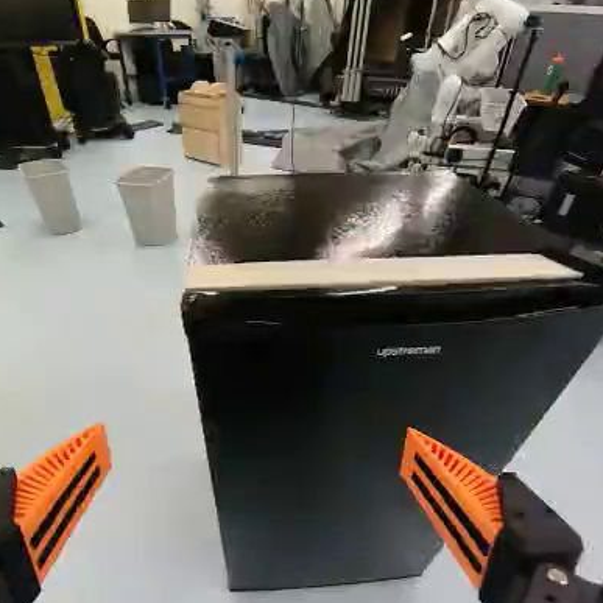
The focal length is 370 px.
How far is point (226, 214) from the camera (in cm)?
52.8
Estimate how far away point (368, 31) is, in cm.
459.7
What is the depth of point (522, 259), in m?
0.429
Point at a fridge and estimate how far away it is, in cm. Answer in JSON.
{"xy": [368, 416], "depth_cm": 47.9}
